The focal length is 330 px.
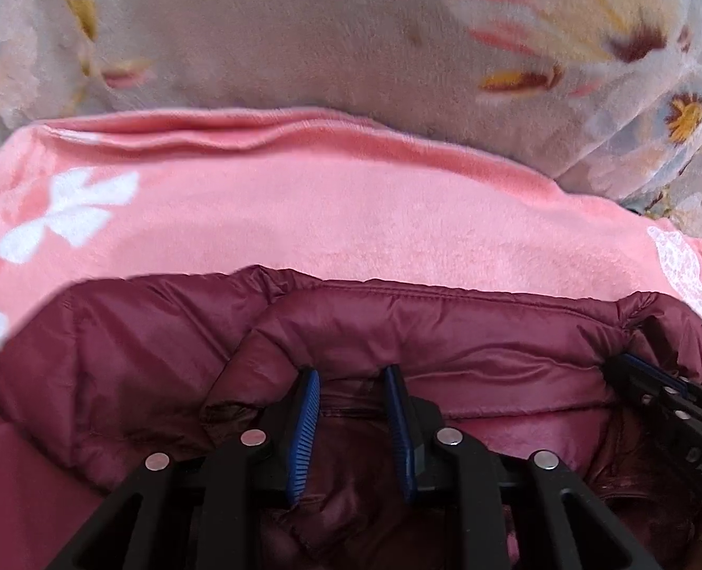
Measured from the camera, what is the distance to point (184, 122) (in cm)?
17.8

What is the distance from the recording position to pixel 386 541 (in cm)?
7.8

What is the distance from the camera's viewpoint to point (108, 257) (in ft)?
0.457

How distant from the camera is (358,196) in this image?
18.3 cm

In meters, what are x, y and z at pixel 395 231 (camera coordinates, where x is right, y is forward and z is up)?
(0.023, 0.168, 0.028)

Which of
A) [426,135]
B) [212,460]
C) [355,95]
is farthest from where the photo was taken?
[426,135]

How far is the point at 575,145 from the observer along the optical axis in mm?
193

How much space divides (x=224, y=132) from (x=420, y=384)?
19.2cm

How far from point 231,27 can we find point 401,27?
0.312 ft

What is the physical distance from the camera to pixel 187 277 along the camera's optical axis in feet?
0.387

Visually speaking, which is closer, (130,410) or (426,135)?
(130,410)

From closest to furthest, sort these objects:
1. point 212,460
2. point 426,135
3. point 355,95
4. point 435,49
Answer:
point 212,460 < point 435,49 < point 355,95 < point 426,135

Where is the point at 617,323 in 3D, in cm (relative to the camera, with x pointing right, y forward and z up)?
(14.9, 13.4, -2.1)

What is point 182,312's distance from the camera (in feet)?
0.359

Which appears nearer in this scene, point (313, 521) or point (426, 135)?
point (313, 521)

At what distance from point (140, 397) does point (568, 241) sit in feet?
0.816

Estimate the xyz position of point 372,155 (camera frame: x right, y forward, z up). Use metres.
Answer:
(0.014, 0.204, 0.087)

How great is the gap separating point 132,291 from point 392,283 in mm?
106

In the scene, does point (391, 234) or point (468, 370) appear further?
point (391, 234)

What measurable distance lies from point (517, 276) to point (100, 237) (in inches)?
9.23

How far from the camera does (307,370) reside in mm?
108

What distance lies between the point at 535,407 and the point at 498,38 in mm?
188

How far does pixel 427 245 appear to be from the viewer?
0.164 metres
